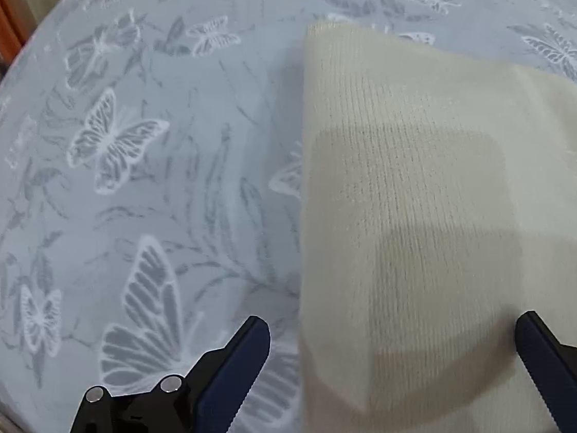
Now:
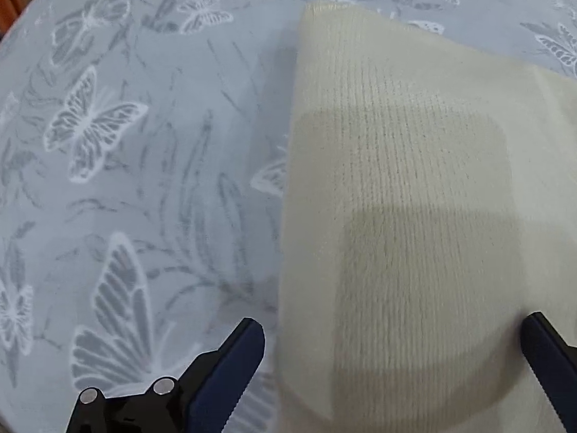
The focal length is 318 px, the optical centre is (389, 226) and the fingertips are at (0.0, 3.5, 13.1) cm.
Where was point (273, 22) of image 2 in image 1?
[278, 42]
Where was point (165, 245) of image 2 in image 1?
[193, 243]
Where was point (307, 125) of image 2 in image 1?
[320, 143]
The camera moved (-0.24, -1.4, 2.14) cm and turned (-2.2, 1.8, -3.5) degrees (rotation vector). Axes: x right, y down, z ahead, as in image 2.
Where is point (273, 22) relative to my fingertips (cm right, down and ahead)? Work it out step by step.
In image 1: (278, 42)
Lens distortion: too large to triangulate
Estimated depth ≈ 21.6 cm
Right of the camera ≈ -9.8 cm
Down from the camera ≈ -17.2 cm
Offset = (right, down, depth) − fingertips = (-9.8, -17.2, 21.6) − (0.0, 3.5, 13.1) = (-9.8, -20.7, 8.5) cm
Would the fingertips close on that exact spot? no
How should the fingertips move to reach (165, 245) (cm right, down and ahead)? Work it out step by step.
In image 1: (193, 243)
Lens distortion: large, but it mostly cancels out here
Without the rotation = (193, 243) rotated by (2.2, -1.8, 3.5) degrees = (179, 218)
Disparity in y = 218 − 245 = -27 px
Pixels from centre = 218 − 226 = -8 px
Depth = (focal length × move down − pixels from centre × move ahead) ÷ disparity = (318 × (-1.4) − (-8) × 2.14) ÷ (-27) = (-445.2 − (-17.12)) ÷ (-27) = -428.08 ÷ (-27) = 15.9 cm
Right of the camera ≈ -13.7 cm
Down from the camera ≈ 1.2 cm
Offset = (right, down, depth) − fingertips = (-13.7, 1.2, 15.9) − (0.0, 3.5, 13.1) = (-13.7, -2.3, 2.8) cm
Would the fingertips close on that exact spot? no
